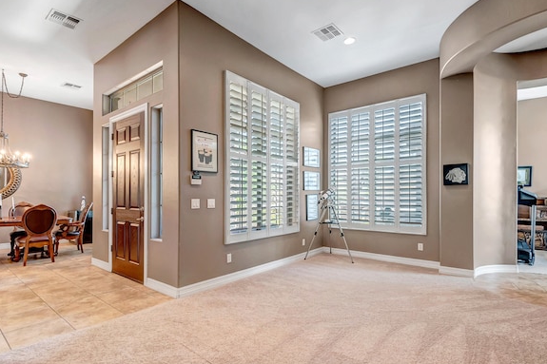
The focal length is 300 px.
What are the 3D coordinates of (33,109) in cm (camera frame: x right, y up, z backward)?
(-567, 170, -703)

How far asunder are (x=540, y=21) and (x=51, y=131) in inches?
361

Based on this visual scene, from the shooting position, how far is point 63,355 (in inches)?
86.0

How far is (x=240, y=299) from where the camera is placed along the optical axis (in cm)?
340

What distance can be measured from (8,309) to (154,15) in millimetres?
3763

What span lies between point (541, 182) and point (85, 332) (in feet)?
28.5

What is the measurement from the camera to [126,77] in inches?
173

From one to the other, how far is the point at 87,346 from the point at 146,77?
338cm

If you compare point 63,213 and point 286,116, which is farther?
point 63,213

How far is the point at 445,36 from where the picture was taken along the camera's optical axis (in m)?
4.26

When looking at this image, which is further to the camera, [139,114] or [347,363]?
[139,114]

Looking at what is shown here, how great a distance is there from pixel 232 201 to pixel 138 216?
1.30m

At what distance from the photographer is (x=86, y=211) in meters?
6.30

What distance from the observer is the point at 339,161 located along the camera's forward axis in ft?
20.0

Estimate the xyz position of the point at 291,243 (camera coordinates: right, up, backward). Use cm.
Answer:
(32, -111, -535)

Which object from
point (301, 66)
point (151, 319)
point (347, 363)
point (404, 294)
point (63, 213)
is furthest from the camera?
point (63, 213)

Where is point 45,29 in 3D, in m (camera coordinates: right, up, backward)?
(-3.12, 2.08, -4.10)

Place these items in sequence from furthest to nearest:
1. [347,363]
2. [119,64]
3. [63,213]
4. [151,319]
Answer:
[63,213]
[119,64]
[151,319]
[347,363]

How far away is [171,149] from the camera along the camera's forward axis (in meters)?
3.62

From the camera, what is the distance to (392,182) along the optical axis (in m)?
5.40

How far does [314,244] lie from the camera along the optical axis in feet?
19.7

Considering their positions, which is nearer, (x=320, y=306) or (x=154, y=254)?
(x=320, y=306)

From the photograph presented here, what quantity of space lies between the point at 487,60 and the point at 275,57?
10.7ft
